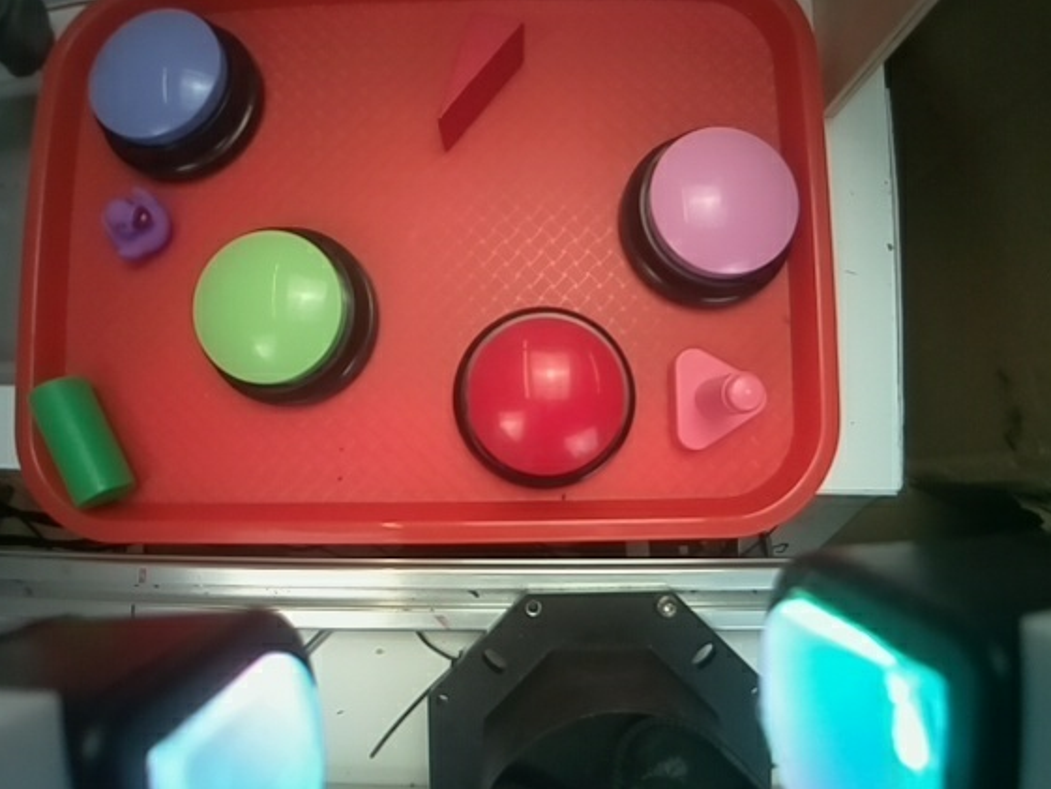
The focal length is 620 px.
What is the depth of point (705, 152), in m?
0.277
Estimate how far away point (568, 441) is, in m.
0.274
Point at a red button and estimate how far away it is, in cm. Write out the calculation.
Location: (544, 392)
Edges: (481, 461), (606, 336)
Apparent size = √((606 − 481)² + (461 − 336)²) = 177 px
Real size ≈ 8.0 cm
Depth = focal length × real size / apparent size = 620 × 8.0 / 177 = 28.0 cm
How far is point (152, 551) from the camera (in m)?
0.298
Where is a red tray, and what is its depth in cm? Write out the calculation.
Location: (448, 505)
Edges: (25, 257), (830, 257)
Apparent size = 830 − 25 = 805 px
Real size ≈ 40.2 cm
Depth = focal length × real size / apparent size = 620 × 40.2 / 805 = 31.0 cm
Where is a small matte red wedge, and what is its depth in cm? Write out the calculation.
Location: (480, 77)
Edges: (467, 130), (502, 21)
Apparent size = √((502 − 467)² + (130 − 21)²) = 114 px
Real size ≈ 5.2 cm
Depth = focal length × real size / apparent size = 620 × 5.2 / 114 = 28.3 cm
